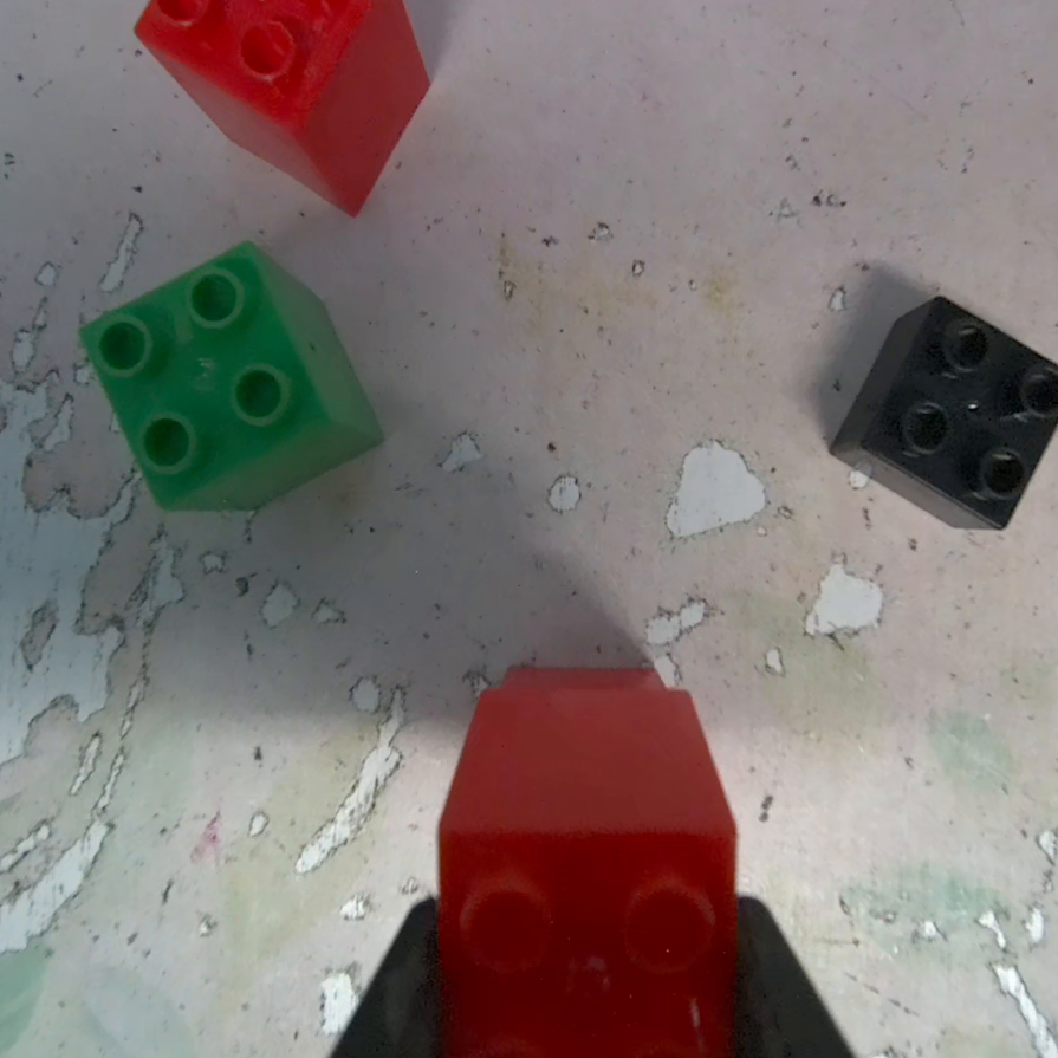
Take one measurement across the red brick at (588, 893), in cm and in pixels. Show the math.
Physical span ≈ 3.1 cm
Edges: (440, 893), (735, 893)
Span in pixels = 735 − 440 = 295 px
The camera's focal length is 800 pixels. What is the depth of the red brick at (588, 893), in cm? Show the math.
Distance from the camera = focal length × physical span / span in pixels = 800 × 3.1 / 295 = 8.4 cm
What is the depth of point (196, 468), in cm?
12.8
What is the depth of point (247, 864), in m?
0.164
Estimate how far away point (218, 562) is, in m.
0.166
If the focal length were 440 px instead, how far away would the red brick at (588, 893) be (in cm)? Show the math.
Distance from the camera = focal length × physical span / span in pixels = 440 × 3.1 / 295 = 4.6 cm
